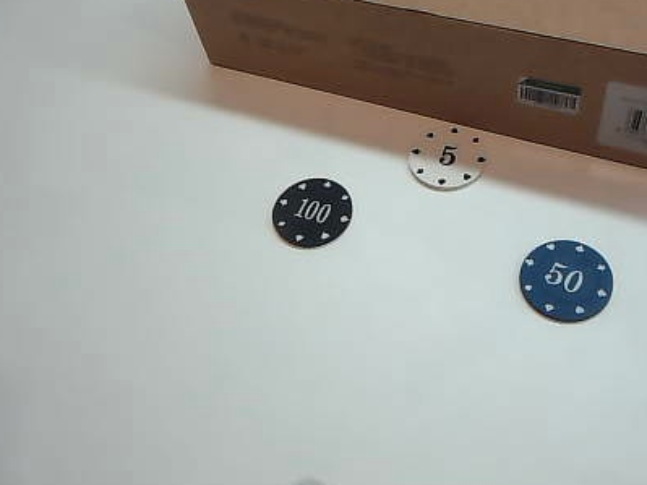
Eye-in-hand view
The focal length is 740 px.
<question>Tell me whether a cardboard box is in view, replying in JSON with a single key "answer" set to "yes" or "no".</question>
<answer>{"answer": "yes"}</answer>
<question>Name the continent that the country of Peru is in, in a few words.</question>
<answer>South America</answer>
<question>Is the white chip near (448, 159) more in the foreground than pixel (342, 448)? (Y/N)</question>
<answer>N.</answer>
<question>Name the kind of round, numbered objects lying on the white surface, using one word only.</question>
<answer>Chips</answer>
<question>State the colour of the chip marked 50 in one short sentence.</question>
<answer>The chip marked 50 is blue.</answer>
<question>What's the z-distance of the brown rectangular box near (497, 2) from the camera in metres? Roughly is fine.</question>
<answer>0.31</answer>
<question>how far apart pixel (190, 253) and the brown rectangular box near (497, 2)
Report lengths in metres. Roughly is fine.</question>
<answer>0.18</answer>
